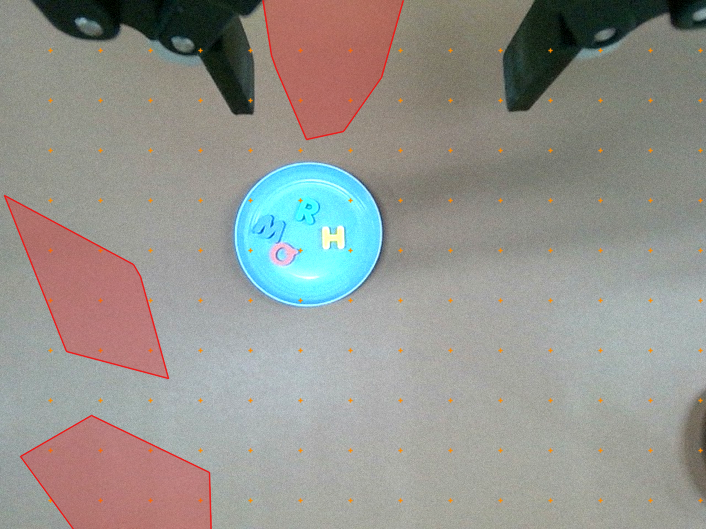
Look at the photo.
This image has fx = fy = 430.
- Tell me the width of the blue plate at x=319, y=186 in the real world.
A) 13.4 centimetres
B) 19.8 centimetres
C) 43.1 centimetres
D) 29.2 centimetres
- B
